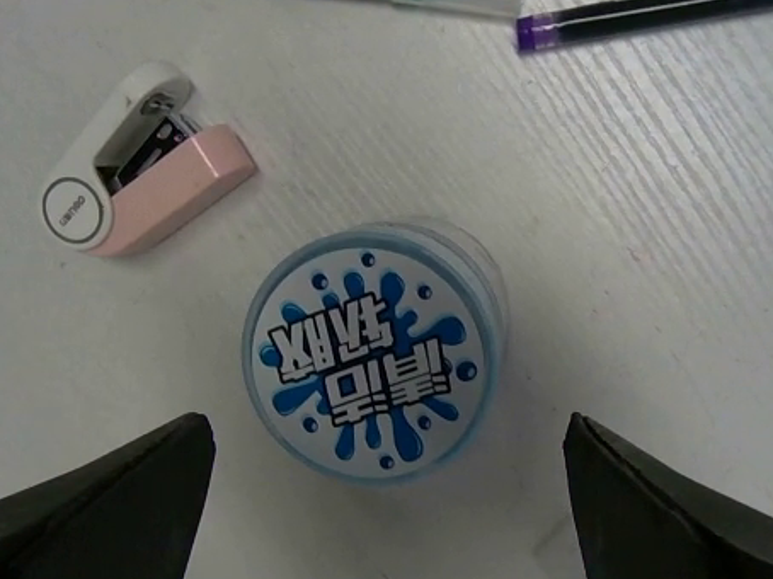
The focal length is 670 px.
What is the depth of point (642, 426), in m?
0.226
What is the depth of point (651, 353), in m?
0.219
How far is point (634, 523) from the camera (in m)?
0.104
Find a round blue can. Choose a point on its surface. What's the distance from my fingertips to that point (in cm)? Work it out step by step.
Where the fingertips would meet: at (387, 430), depth ≈ 14.9 cm
Round blue can: at (375, 336), depth ≈ 16.1 cm
Ahead = object depth - fingertip depth = 16.1 - 14.9 = 1.2 cm
Right of the fingertips ≈ -0.3 cm
Down from the fingertips ≈ -2.1 cm
Distance = √(ahead² + right² + down²) = √(1.2² + (-0.3)² + (-2.1)²) = 2.4 cm
